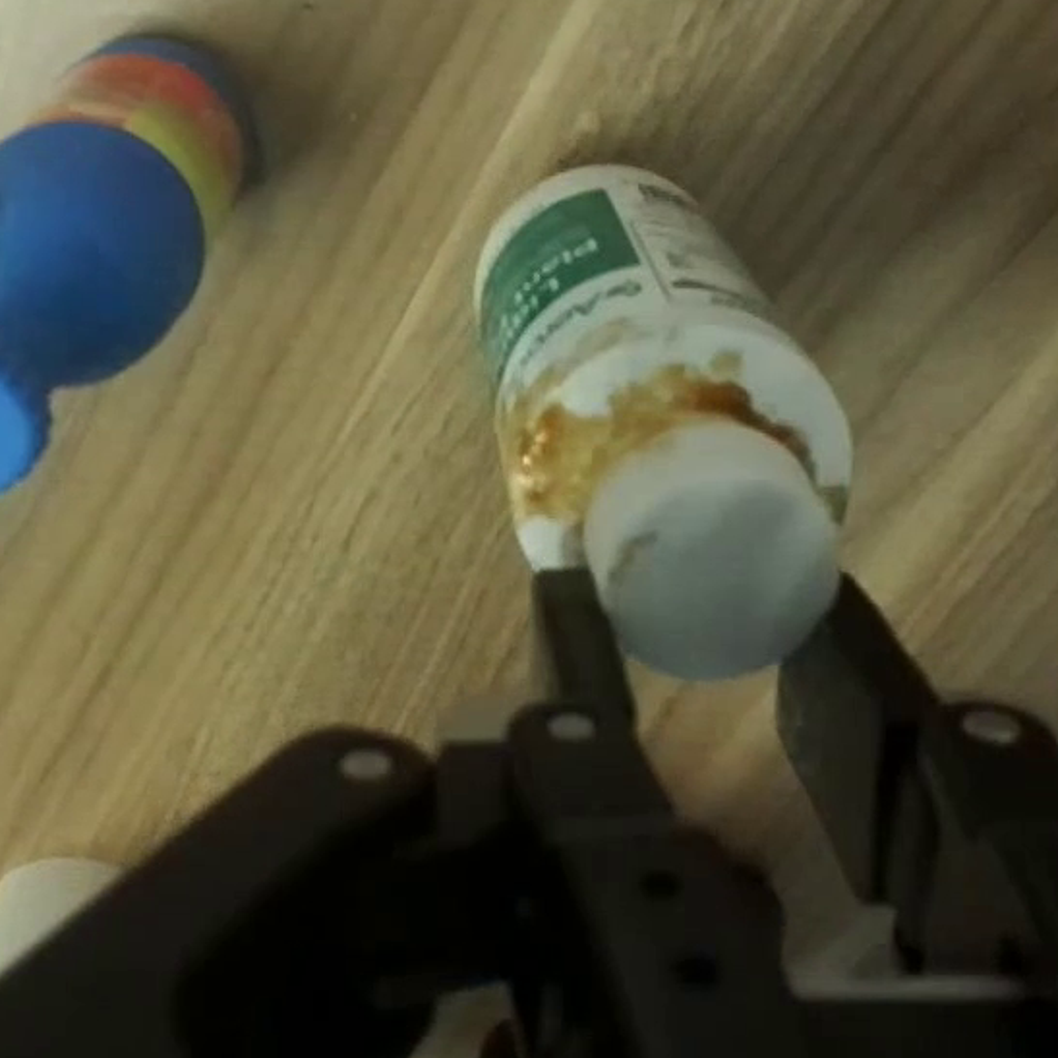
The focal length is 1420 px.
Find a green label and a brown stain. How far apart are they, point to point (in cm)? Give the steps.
Green label: at (569, 244), depth ≈ 20.2 cm
Brown stain: at (569, 447), depth ≈ 17.1 cm
Gap in the image plane ≈ 3.0 cm
Depth gap = 20.2 - 17.1 = 3.1 cm
Total distance = √(gap in the image plane² + depth gap²) = √(3.0² + 3.1²) = 4.3 cm
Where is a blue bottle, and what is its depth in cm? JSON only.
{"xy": [97, 196], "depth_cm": 17.6}
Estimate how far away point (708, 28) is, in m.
0.23
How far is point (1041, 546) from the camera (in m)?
0.28
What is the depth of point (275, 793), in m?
0.12
